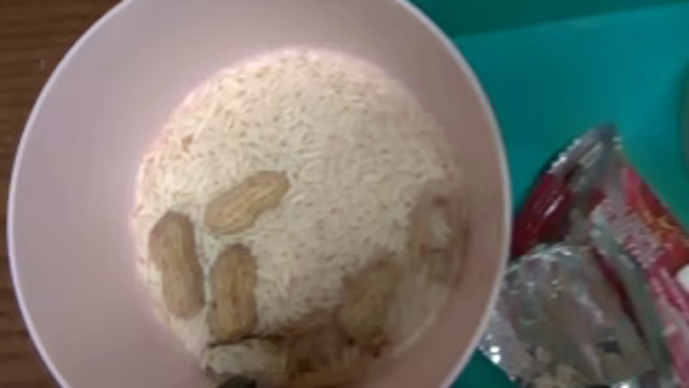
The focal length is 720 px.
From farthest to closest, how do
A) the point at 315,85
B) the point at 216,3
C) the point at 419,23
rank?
the point at 315,85
the point at 216,3
the point at 419,23

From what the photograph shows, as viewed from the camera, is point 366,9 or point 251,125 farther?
point 251,125

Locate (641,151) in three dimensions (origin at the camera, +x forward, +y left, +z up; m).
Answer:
(0.193, -0.083, 0.012)

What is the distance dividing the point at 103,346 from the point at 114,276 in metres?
0.021

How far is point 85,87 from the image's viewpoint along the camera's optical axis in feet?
0.607

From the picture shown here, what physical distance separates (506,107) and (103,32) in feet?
0.354

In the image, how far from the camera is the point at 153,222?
209 millimetres

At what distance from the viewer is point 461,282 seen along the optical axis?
0.600ft

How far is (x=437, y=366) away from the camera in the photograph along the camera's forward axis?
16.6 cm

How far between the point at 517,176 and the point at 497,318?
1.68 inches

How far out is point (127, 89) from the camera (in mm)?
194

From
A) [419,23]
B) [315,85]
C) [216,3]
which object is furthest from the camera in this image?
[315,85]

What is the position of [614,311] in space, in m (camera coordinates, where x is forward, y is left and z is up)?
(0.168, -0.065, -0.028)

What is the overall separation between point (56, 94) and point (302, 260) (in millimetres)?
75

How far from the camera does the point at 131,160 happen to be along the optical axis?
0.206m

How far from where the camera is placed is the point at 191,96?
21.0cm

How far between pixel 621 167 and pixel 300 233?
0.293 ft

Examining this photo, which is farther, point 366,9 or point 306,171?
point 306,171

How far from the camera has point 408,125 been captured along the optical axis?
197mm

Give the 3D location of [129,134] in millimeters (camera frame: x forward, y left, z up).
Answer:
(202, 58, 16)

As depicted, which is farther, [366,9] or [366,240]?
[366,240]

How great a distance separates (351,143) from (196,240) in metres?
0.051

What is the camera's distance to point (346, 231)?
0.200 metres
